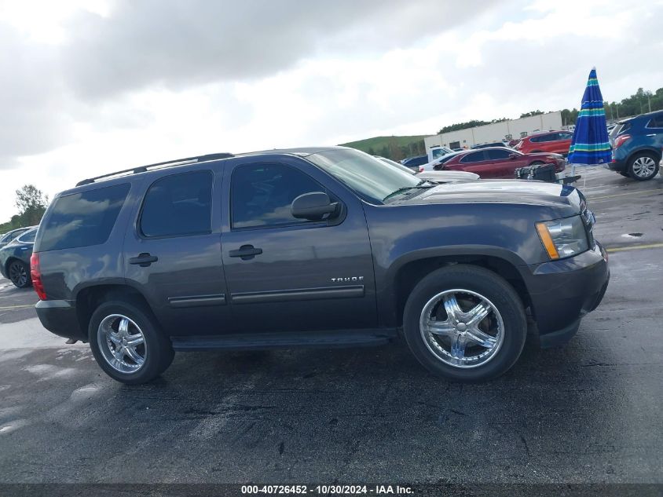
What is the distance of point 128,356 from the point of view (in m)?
5.19

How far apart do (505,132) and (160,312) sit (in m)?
71.9

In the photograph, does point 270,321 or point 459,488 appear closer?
point 459,488

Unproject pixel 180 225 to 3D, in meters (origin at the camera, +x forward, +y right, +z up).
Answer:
(4.71, -1.28, 0.19)

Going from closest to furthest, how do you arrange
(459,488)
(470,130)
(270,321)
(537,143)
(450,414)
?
1. (459,488)
2. (450,414)
3. (270,321)
4. (537,143)
5. (470,130)

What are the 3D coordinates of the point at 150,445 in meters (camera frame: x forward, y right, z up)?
(3.88, -1.26, -1.37)

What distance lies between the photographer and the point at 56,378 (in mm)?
5732

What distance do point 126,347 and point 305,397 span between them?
6.38 ft

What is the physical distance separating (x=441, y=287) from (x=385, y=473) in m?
1.36

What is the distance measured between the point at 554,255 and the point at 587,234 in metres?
0.43

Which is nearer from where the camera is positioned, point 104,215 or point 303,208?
point 303,208

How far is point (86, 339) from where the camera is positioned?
17.4ft

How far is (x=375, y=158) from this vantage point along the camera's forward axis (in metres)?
5.54

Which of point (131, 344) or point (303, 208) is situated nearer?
point (303, 208)

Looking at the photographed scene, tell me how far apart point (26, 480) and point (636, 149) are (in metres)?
14.7

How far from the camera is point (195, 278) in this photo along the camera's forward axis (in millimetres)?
4573

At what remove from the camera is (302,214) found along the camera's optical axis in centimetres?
394

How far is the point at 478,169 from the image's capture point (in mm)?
20472

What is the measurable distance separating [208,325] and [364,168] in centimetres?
192

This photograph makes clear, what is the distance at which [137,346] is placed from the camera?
5182 millimetres

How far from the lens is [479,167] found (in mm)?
20504

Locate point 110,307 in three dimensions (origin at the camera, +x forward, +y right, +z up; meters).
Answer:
(5.03, -1.99, -0.53)

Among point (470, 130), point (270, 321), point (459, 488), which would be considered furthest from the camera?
point (470, 130)
